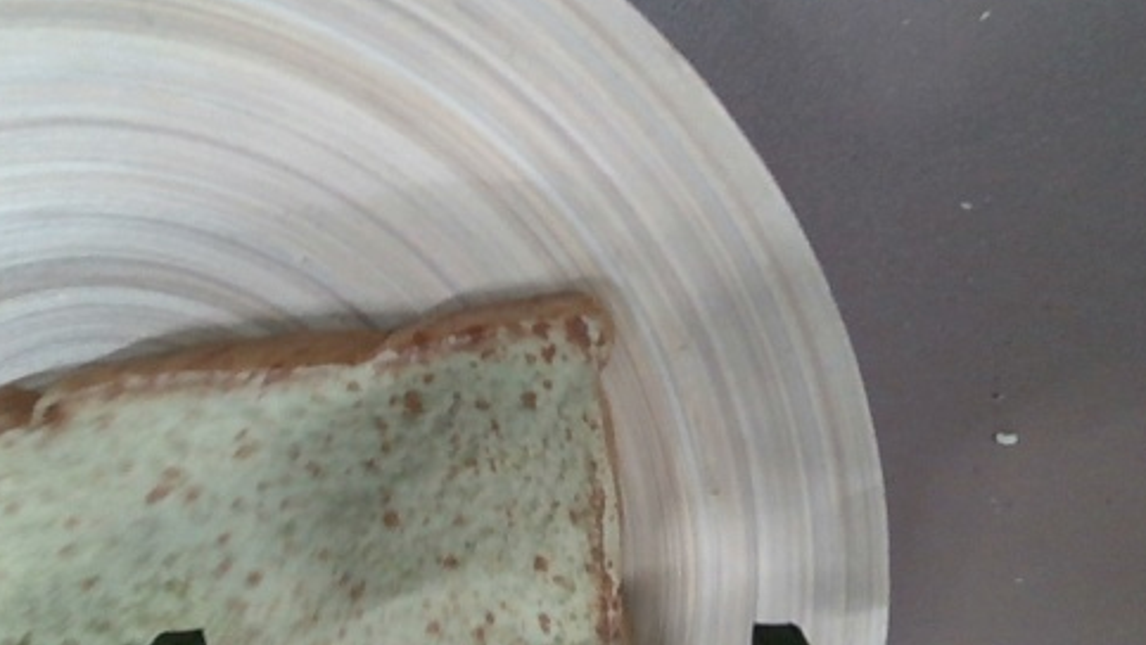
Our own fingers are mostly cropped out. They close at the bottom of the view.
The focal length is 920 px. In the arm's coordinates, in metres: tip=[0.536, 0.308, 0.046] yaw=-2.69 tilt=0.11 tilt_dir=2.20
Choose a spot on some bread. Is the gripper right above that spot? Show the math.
Bread: pixel (380, 513)
Spot straight below the gripper: (483, 609)
Error right in the picture ~ -0.018 m
Error up in the picture ~ 0.020 m
Picture right, in the arm's axes = (cos(yaw), sin(yaw)) = (cos(-2.69), sin(-2.69)) = (-0.900, -0.436)
Picture up, in the arm's axes = (-sin(yaw), cos(yaw)) = (0.436, -0.900)
Move = error right * picture right + error up * picture up = -0.018 * (-0.900, -0.436) + 0.020 * (0.436, -0.900) = (0.025, -0.010) m
Target = tip + move = (0.536, 0.308) + (0.025, -0.010) = (0.561, 0.298) m
Distance to move = sqrt(0.025**2 + (-0.010)**2) = 0.027 m
Lined up (within 0.02 m)? 0.027 >= 0.02, so no
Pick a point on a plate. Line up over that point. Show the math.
Plate: pixel (160, 55)
Spot straight below the gripper: (483, 609)
Error right in the picture ~ -0.049 m
Error up in the picture ~ 0.103 m
Picture right, in the arm's axes = (cos(yaw), sin(yaw)) = (cos(-2.69), sin(-2.69)) = (-0.900, -0.436)
Picture up, in the arm's axes = (-sin(yaw), cos(yaw)) = (0.436, -0.900)
Move = error right * picture right + error up * picture up = -0.049 * (-0.900, -0.436) + 0.103 * (0.436, -0.900) = (0.089, -0.071) m
Target = tip + move = (0.536, 0.308) + (0.089, -0.071) = (0.625, 0.237) m
Distance to move = sqrt(0.089**2 + (-0.071)**2) = 0.114 m
Lined up before moving (within 0.02 m)? 0.114 >= 0.02, so no
